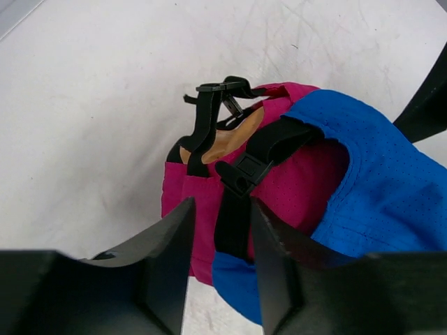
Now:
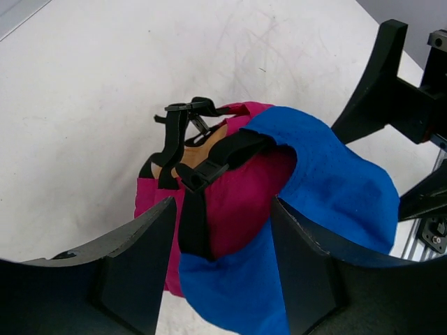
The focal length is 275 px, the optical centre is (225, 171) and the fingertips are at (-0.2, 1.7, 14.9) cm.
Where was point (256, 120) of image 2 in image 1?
[299, 106]
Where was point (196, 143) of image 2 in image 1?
[228, 126]
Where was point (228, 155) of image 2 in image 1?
[270, 148]
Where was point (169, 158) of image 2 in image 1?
[199, 143]
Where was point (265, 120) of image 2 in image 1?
[309, 106]
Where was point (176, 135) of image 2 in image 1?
[207, 118]
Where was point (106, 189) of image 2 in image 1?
[132, 170]
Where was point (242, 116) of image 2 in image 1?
[280, 99]
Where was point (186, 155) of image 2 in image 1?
[218, 140]
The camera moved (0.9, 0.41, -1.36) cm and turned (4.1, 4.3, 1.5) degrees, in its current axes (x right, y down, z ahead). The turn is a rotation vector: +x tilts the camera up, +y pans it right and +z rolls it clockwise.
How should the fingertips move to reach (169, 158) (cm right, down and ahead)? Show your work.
Same point in image 1: (199, 143)
Lens distortion: small
With the camera's turn undone = (199, 143) rotated by (-4.1, -4.3, -1.5) degrees = (178, 164)
Shift in x = 178 − 169 = 9 px, too small to triangulate
Depth ≈ 18.6 cm
Right of the camera = (x − centre x) × depth / focal length = (169 − 225) × 18.6 / 275 = -3.8 cm
Down from the camera = (y − centre y) × depth / focal length = (158 − 171) × 18.6 / 275 = -0.9 cm
From the fingertips = (right, down, depth) − fingertips = (-3.8, -0.9, 18.6) − (-0.2, 1.7, 14.9) = (-3.6, -2.6, 3.7) cm
Between the fingers? no
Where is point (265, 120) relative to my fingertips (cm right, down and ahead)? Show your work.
Same point in image 1: (309, 106)
Lens distortion: small
With the camera's turn undone = (309, 106) rotated by (-4.1, -4.3, -1.5) degrees = (284, 126)
Shift in x = 284 − 265 = 19 px
Pixels from centre = 284 − 225 = 59 px
Depth = (focal length × move right − pixels from centre × move ahead) / shift = (275 × 0.9 − 59 × (-1.36)) / 19 = (247.5 − (-80.24)) / 19 = 327.74 / 19 = 17.2 cm
Right of the camera = (x − centre x) × depth / focal length = (265 − 225) × 17.2 / 275 = 2.5 cm
Down from the camera = (y − centre y) × depth / focal length = (120 − 171) × 17.2 / 275 = -3.2 cm
From the fingertips = (right, down, depth) − fingertips = (2.5, -3.2, 17.2) − (-0.2, 1.7, 14.9) = (2.7, -4.9, 2.3) cm
Between the fingers? no
